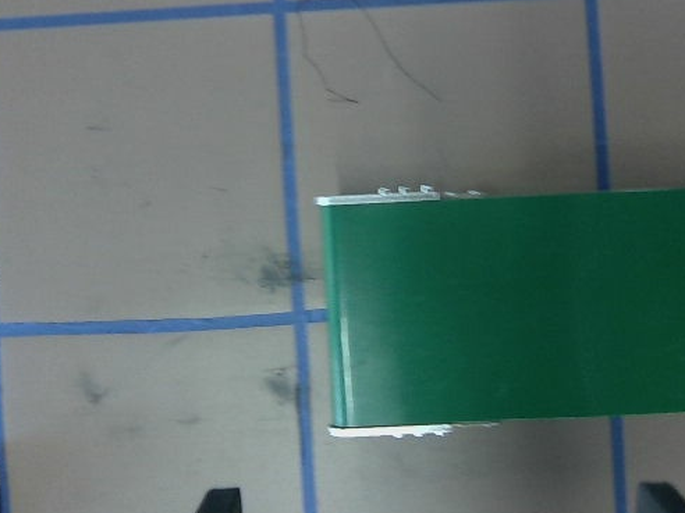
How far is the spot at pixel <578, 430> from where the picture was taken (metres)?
0.488 metres
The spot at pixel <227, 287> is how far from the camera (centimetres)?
51.0 centimetres
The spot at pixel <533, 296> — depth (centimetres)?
42.9 centimetres
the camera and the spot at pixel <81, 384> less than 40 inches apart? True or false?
true
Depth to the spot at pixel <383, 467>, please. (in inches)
19.7 inches
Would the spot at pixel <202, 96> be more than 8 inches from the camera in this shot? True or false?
true
